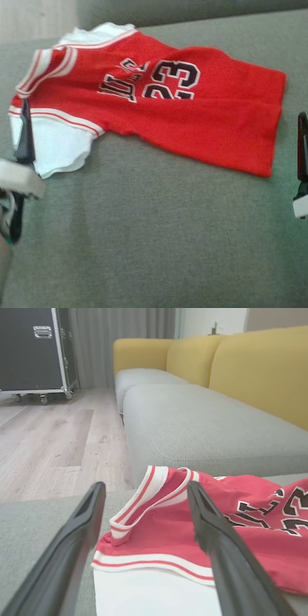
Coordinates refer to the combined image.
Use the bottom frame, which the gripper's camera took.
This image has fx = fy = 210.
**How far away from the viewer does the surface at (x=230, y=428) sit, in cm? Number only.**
62.1

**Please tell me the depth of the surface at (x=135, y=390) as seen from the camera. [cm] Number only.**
123.1

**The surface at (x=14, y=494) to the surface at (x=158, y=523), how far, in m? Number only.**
0.889

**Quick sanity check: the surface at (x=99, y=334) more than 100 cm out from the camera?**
yes

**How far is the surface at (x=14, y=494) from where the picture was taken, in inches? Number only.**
34.1

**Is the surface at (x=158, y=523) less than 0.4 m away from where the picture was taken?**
yes

